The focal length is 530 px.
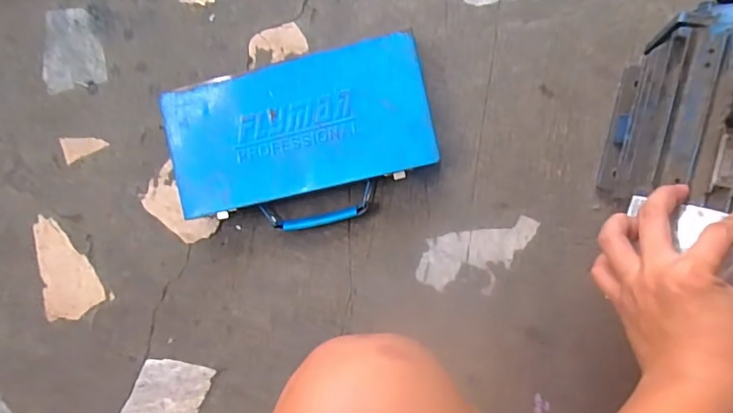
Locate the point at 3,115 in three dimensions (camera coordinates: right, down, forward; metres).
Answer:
(-0.481, -0.121, 0.718)

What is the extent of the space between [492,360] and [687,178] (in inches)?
11.49

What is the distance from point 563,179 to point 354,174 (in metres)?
0.236

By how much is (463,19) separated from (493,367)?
0.402 metres

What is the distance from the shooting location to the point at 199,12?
0.666m

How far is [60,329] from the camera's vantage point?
69.7 cm

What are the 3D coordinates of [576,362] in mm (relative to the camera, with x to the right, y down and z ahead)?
(235, 174, 585)

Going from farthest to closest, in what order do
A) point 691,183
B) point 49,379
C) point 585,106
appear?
point 49,379
point 585,106
point 691,183

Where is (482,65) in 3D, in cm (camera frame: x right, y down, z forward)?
(13.4, -16.3, 60.4)

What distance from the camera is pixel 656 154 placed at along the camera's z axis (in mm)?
448

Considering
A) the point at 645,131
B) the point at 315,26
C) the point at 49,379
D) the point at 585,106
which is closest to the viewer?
the point at 645,131

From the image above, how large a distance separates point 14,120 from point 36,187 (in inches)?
3.79

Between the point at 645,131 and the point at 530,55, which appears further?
the point at 530,55

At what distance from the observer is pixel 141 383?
0.678 m

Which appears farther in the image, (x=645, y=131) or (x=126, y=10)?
(x=126, y=10)

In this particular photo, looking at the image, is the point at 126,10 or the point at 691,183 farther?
the point at 126,10

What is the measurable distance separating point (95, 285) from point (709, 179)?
0.688 metres

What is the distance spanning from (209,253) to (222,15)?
29.5cm

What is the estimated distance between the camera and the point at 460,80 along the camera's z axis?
24.01 inches

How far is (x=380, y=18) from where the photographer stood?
623 mm

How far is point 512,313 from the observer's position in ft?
1.972

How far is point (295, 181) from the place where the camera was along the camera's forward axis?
1.928ft

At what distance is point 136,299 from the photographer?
0.682 metres
